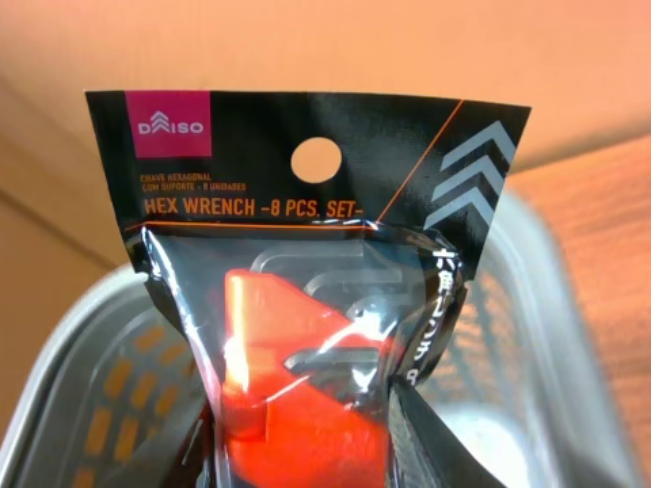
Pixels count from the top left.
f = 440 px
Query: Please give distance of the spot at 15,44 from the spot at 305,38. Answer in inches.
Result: 11.3
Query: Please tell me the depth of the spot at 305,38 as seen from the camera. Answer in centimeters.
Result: 41.5
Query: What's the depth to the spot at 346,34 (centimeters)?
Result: 41.2
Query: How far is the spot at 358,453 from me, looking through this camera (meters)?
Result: 0.079
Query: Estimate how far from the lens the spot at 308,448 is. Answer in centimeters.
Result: 7.8
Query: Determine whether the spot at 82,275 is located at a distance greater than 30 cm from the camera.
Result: yes
